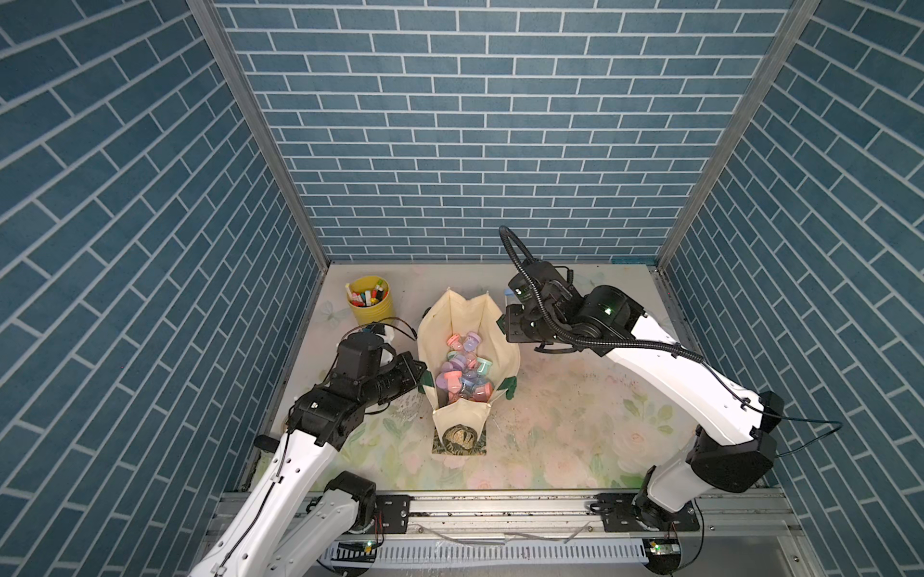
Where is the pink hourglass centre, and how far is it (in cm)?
(453, 340), 97.2 cm
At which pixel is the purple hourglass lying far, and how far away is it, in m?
(470, 340), 0.952 m
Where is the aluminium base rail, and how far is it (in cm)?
(427, 535), 73.5 cm
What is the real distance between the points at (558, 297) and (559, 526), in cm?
55.3
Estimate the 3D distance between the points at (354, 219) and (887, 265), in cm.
121.7
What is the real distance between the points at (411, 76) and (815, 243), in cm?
92.2
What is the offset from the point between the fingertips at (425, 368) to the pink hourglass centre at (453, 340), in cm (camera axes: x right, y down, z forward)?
4.1, -2.9, 23.0
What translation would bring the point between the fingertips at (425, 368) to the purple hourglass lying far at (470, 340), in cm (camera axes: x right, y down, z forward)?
8.8, -3.2, 21.0
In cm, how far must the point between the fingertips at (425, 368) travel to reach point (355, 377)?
22.2
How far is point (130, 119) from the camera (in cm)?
57.1
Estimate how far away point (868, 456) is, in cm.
60.8
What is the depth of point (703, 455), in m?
0.48
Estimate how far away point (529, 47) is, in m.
0.77
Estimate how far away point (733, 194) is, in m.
0.94
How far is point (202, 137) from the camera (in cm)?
72.5
